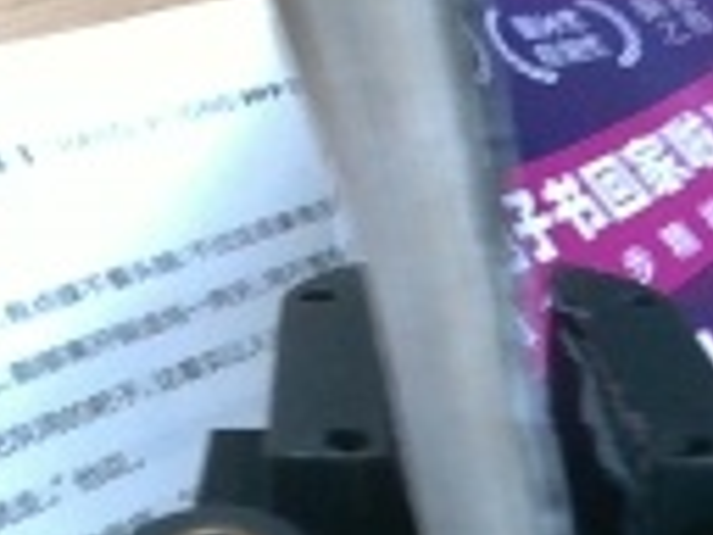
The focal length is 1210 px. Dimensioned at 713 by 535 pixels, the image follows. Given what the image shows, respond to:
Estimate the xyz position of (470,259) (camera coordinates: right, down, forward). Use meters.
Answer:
(0.008, 0.000, 0.085)

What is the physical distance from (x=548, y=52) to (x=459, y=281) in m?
0.096

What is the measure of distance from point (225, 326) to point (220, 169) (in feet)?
0.079

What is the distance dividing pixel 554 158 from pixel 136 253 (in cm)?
5.5

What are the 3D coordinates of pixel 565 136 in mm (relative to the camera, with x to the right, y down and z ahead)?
(28, -17, 163)

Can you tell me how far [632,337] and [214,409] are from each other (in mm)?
56

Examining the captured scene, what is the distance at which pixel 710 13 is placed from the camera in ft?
0.627

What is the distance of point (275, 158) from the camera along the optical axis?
0.159m

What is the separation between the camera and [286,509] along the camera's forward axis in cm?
8.0

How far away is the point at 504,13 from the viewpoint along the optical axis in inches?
6.96

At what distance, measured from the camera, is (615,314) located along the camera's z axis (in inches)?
3.85

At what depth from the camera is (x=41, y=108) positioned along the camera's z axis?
155 millimetres

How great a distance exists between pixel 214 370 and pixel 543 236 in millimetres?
44

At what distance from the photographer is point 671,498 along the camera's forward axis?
0.248 feet

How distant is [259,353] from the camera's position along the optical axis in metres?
0.140

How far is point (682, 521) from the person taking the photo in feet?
0.248

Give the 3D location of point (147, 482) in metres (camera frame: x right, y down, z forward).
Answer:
(-0.022, 0.023, 0.127)
